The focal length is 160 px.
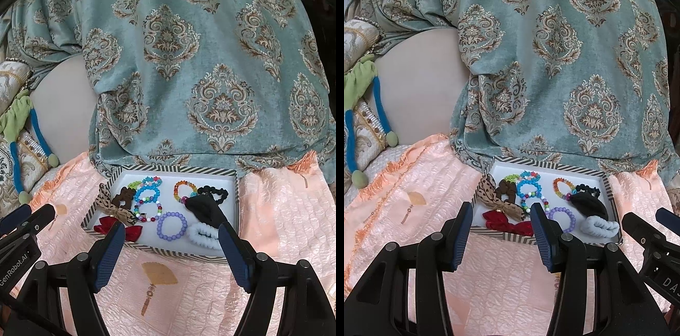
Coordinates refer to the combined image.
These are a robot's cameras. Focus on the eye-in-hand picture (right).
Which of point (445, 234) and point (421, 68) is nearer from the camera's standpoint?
point (445, 234)

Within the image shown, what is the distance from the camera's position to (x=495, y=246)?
0.908 feet

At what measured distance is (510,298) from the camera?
0.195 meters

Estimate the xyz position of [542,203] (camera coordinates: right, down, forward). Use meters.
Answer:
(0.072, 0.083, 0.365)

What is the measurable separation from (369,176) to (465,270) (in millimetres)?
506

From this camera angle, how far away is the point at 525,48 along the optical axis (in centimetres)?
39.0

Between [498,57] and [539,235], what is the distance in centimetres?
49.2

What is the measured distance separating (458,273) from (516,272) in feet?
0.341

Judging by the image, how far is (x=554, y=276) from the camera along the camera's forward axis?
0.231m

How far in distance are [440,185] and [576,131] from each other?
1.421ft

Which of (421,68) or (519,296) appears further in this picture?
(421,68)

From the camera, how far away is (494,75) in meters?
0.410

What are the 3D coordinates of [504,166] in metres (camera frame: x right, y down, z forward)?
(-0.020, -0.006, 0.458)

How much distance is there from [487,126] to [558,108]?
0.230 m

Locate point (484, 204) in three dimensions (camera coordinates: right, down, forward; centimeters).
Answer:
(-6.1, 8.0, 34.1)

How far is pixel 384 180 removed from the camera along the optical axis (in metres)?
0.375

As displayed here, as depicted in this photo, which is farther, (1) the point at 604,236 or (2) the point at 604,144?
(2) the point at 604,144

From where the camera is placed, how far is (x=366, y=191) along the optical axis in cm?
32.9

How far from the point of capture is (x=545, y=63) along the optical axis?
1.235 feet

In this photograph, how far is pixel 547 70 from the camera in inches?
15.54

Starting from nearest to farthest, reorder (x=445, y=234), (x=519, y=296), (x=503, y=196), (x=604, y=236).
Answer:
(x=445, y=234) < (x=519, y=296) < (x=604, y=236) < (x=503, y=196)

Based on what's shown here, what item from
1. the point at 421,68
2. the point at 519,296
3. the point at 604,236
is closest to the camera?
the point at 519,296

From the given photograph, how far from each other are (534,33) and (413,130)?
61.6 cm
